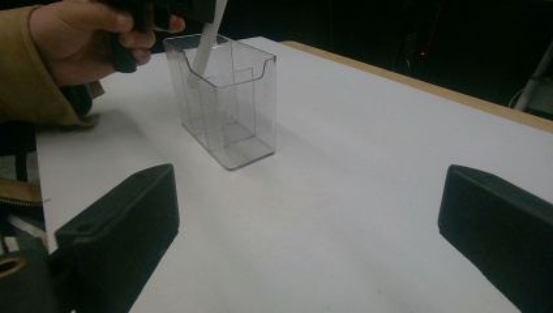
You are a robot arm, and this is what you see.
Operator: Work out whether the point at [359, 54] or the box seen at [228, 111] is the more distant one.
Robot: Between the box seen at [228, 111] and the point at [359, 54], the one that lies farther from the camera is the point at [359, 54].
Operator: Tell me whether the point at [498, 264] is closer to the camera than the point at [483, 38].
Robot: Yep.
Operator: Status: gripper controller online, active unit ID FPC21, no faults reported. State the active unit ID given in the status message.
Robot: FPC21
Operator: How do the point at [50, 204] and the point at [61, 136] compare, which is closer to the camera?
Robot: Of the point at [50, 204] and the point at [61, 136], nearest the camera position is the point at [50, 204].
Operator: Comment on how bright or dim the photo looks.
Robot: The photo is rather dim, with a dark background and muted light on the tabletop.
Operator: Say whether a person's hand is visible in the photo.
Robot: Yes, a hand is visible.
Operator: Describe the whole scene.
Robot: A clear plastic container with dividers stands on a white tabletop, and a hand at the upper left holds a dark object with a pale strip reaching into the container. Two dark gripper fingers come in from the left and right edges. The background beyond the table is mostly dark.
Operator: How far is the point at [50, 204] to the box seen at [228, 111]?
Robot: Taking depth into account, the point at [50, 204] and the box seen at [228, 111] are 6.7 inches apart.
